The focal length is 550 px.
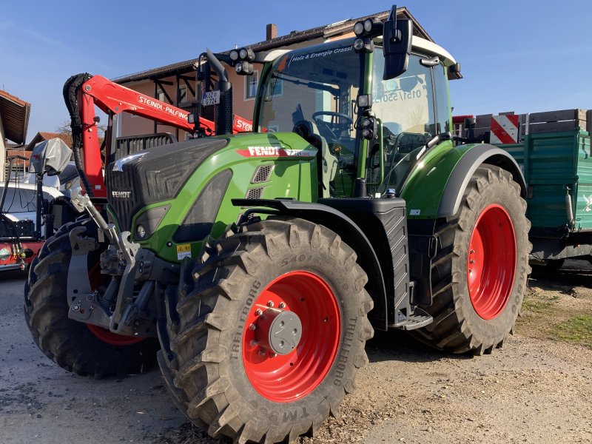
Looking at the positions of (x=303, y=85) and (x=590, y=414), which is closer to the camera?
(x=590, y=414)

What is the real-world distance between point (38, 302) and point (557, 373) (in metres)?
3.96

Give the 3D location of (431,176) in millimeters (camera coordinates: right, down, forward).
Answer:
(1120, -375, 4531)

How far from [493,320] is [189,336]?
10.00ft

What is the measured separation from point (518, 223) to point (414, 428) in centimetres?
262

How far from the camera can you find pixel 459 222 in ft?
14.4

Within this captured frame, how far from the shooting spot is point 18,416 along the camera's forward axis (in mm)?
3574

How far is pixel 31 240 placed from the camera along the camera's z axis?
29.3 feet

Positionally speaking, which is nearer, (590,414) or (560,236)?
(590,414)

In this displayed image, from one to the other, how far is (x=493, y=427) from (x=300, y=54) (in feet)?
10.6

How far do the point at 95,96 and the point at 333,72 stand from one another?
4412 mm

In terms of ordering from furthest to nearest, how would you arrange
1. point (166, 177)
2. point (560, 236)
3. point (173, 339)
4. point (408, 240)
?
point (560, 236), point (408, 240), point (166, 177), point (173, 339)

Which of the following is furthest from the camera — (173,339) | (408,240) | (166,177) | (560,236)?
(560,236)

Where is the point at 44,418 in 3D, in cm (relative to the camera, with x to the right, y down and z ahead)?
(-163, 127, 356)

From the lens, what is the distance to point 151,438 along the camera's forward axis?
325cm

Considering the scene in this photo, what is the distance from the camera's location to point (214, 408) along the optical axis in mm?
2797

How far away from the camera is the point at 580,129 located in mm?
7164

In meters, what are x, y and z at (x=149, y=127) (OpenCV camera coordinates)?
(-7.17, -4.61, 26.83)

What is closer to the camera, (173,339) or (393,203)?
(173,339)

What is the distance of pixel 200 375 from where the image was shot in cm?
277

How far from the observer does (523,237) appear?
5246mm

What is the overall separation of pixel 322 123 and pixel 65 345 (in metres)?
2.56

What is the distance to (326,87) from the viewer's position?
440 cm
